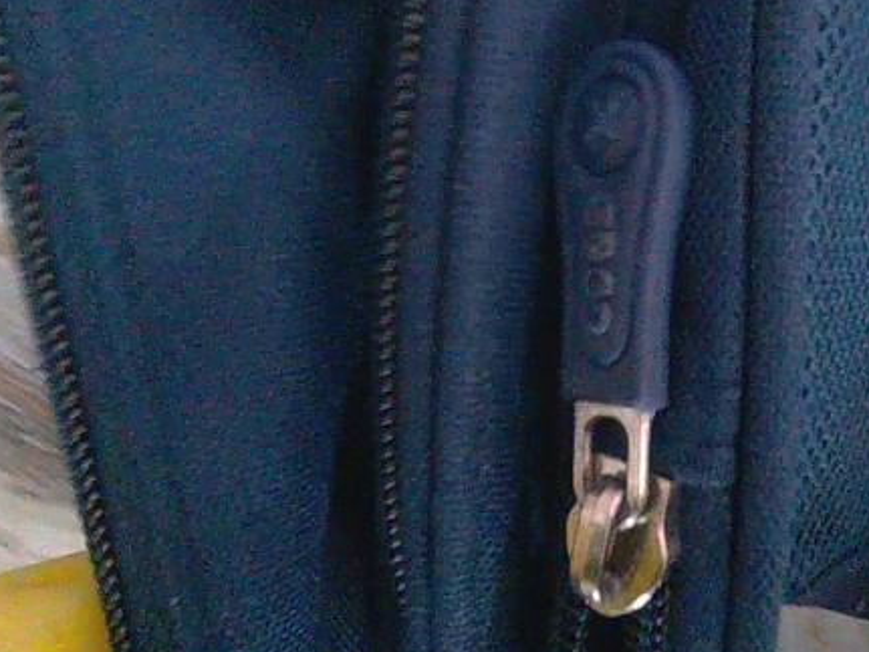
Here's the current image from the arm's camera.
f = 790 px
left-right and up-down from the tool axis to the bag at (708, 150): 1.3 cm right; 5.2 cm up.
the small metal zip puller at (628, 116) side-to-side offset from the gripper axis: 0.6 cm right.
